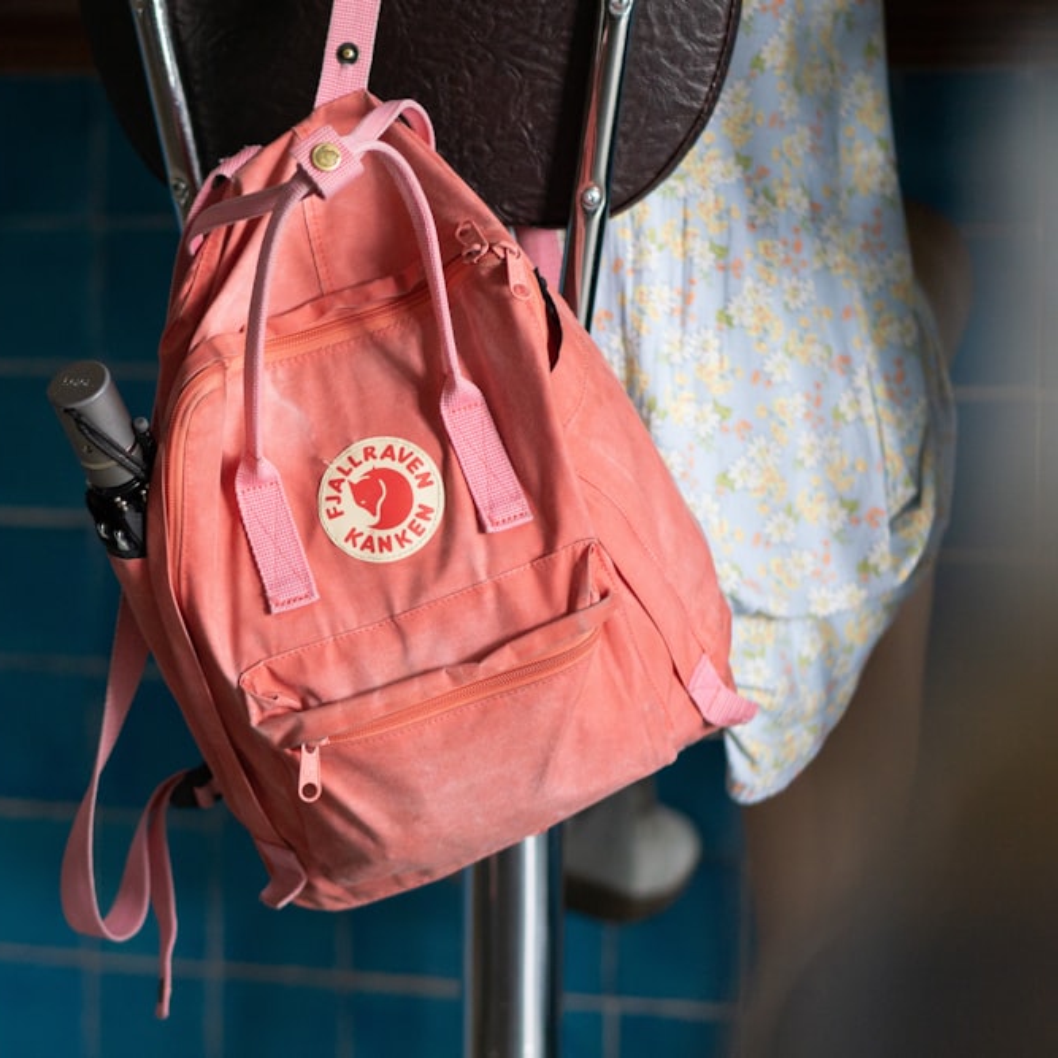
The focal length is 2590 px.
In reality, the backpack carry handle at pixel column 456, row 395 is 0.3 feet wide.
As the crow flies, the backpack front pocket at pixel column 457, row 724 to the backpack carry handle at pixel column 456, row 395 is 0.5 feet.
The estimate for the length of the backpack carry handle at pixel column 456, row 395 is 0.7 feet.
